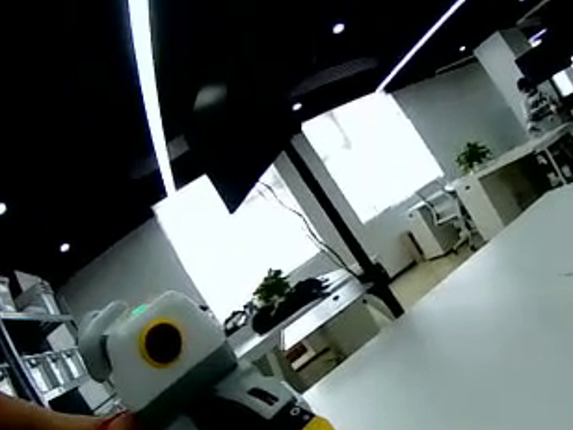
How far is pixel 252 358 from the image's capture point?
2.14m

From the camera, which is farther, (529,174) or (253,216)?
(253,216)

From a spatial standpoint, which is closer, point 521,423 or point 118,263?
point 521,423

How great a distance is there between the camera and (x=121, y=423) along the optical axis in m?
0.24

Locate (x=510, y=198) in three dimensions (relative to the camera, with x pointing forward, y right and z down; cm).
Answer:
(361.2, 229.2, -24.2)

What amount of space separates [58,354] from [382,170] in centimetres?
459.6

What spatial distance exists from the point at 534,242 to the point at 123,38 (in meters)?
3.00

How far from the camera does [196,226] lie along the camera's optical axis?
15.879ft

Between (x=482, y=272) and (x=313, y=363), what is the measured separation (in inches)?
114.90

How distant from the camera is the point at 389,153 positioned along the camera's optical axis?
5533 mm

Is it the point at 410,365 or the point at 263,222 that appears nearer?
the point at 410,365

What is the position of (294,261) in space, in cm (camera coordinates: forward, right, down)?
(483.1, 10.1, 57.0)

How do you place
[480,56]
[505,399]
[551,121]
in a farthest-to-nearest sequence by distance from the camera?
[480,56]
[551,121]
[505,399]

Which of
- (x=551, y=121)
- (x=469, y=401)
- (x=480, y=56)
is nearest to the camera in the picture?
(x=469, y=401)

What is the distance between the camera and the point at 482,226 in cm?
381.7

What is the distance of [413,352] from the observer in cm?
64.8

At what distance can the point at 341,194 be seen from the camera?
17.302ft

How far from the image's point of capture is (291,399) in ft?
0.62

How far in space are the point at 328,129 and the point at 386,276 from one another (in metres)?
4.68

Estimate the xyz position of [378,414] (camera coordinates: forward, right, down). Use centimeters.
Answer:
(51.0, 12.6, 29.0)

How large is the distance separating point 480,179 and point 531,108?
3.631 feet

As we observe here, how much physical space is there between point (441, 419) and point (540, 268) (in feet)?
1.27

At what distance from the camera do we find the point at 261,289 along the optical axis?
10.973 feet
